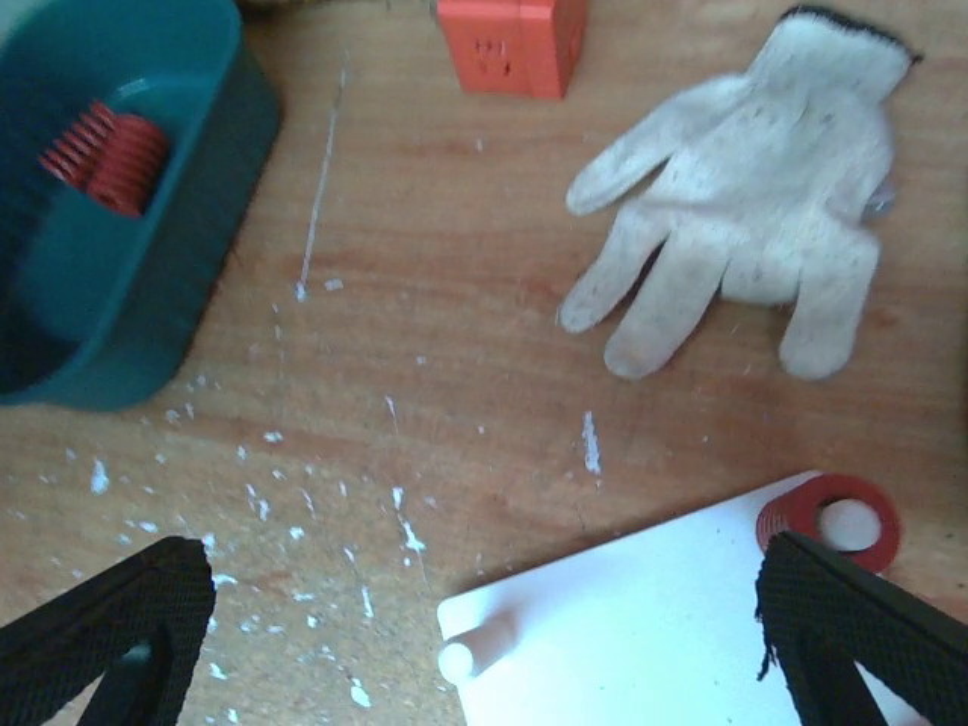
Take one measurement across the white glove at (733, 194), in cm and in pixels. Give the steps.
Real span ≈ 12.4 cm
Edges: (588, 165), (860, 220)
Apparent span = sqrt((860 - 588)^2 + (220 - 165)^2) = 278 px
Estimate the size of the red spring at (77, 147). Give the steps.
Real span ≈ 5.2 cm
Edges: (59, 177), (103, 105)
Apparent span = sqrt((103 - 59)^2 + (177 - 105)^2) = 84 px
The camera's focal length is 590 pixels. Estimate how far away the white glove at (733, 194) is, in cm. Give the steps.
Depth = focal length * real span / apparent span = 590 * 12.4 / 278 = 26.3 cm
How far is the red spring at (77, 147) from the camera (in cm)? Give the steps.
Depth = focal length * real span / apparent span = 590 * 5.2 / 84 = 36.5 cm
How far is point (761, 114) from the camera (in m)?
0.270
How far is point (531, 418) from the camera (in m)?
0.267
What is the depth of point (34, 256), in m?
0.362
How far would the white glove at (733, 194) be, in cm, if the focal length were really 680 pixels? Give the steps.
Depth = focal length * real span / apparent span = 680 * 12.4 / 278 = 30.3 cm
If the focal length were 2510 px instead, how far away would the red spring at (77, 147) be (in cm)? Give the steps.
Depth = focal length * real span / apparent span = 2510 * 5.2 / 84 = 155.4 cm
